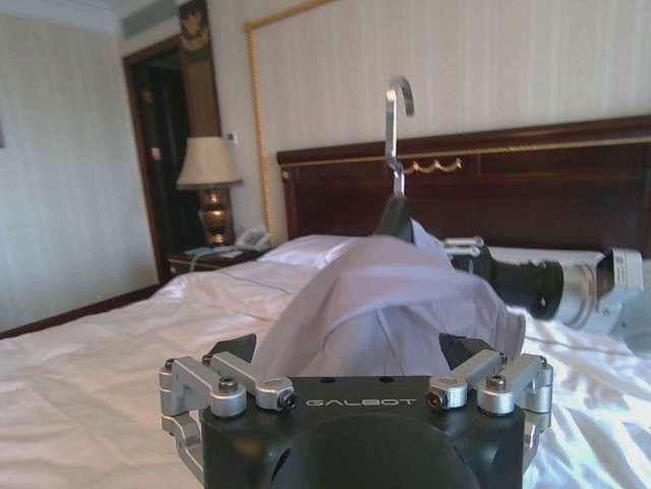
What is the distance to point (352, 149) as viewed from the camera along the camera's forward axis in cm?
223.7

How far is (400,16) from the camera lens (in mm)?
1991

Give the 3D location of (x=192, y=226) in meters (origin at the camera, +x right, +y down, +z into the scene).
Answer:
(-1.308, -0.226, 3.908)

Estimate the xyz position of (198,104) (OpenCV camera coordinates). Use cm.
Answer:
(-95.1, -108.0, 296.8)

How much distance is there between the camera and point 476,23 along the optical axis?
180.0 cm

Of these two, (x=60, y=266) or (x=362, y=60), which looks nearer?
(x=362, y=60)

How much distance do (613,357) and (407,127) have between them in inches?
59.46

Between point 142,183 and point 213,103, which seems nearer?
point 213,103

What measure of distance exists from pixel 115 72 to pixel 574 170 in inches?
140.95

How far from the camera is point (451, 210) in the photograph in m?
1.999

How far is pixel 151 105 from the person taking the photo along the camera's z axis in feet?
11.717

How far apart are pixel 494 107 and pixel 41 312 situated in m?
3.467

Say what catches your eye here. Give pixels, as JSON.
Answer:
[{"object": "jacket", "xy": [388, 306]}]

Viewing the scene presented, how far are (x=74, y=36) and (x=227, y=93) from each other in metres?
1.501

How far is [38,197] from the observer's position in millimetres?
3047

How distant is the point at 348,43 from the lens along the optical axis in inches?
85.86

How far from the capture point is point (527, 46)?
1.707 metres

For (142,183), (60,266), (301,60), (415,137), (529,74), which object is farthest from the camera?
(142,183)
